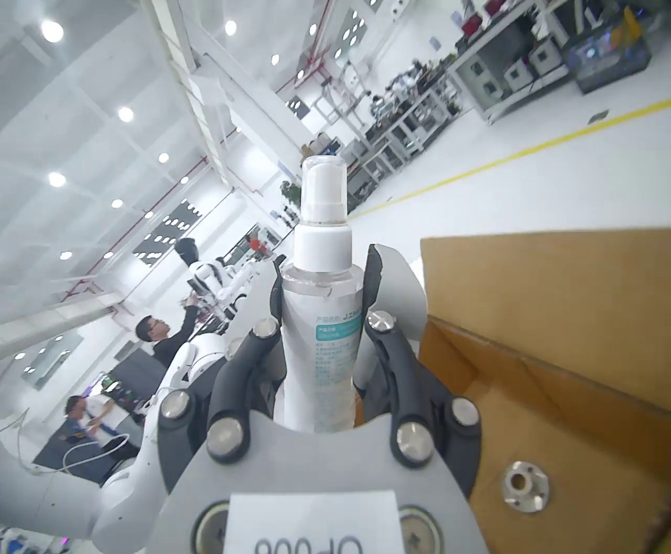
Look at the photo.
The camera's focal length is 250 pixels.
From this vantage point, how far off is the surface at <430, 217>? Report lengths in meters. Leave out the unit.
2.48

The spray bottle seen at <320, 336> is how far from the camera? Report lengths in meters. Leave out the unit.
0.11

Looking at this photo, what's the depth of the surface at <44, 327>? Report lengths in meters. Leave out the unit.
5.32

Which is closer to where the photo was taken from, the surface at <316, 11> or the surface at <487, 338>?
surface at <487, 338>

